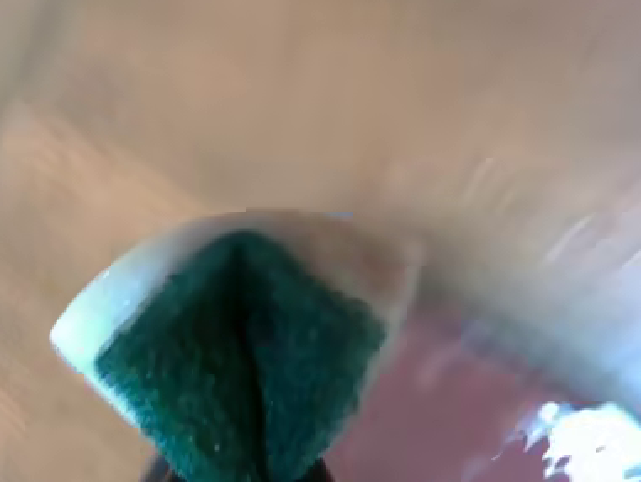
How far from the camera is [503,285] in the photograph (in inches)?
11.02

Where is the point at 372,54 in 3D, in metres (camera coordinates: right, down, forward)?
(0.029, -0.109, 0.327)

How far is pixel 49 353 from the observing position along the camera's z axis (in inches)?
13.99

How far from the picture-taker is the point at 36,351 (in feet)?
1.18

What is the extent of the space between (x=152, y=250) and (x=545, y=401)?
0.24 metres

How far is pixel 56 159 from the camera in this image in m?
0.39

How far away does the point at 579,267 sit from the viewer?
272 millimetres

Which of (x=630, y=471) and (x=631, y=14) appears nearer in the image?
(x=630, y=471)

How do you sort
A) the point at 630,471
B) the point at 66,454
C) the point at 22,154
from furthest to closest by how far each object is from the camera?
the point at 22,154, the point at 66,454, the point at 630,471

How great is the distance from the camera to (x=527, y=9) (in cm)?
30.5

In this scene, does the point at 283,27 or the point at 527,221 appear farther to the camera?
the point at 283,27

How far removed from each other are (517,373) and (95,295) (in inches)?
10.20

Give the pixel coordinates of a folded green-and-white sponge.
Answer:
(238, 356)

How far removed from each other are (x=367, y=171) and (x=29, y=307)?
0.842 feet

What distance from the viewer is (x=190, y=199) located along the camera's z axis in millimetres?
345

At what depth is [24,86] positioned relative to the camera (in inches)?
16.34

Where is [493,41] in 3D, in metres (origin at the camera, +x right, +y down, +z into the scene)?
(0.091, -0.106, 0.307)

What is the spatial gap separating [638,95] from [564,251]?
0.270 ft
